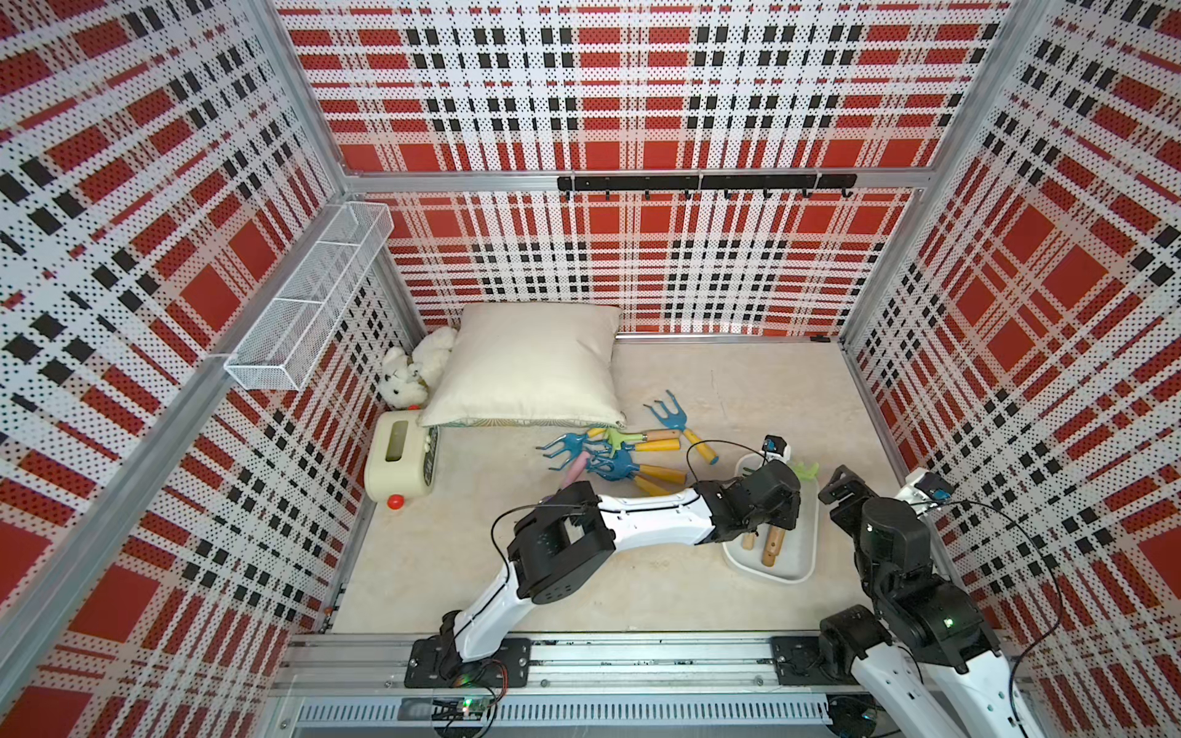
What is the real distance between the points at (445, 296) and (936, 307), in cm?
115.0
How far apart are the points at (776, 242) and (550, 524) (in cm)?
86.3
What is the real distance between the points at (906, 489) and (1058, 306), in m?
0.380
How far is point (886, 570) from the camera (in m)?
0.537
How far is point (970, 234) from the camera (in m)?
0.853
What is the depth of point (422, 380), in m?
1.078
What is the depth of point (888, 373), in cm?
111.0
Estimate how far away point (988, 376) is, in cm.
81.5
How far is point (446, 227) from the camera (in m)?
1.022
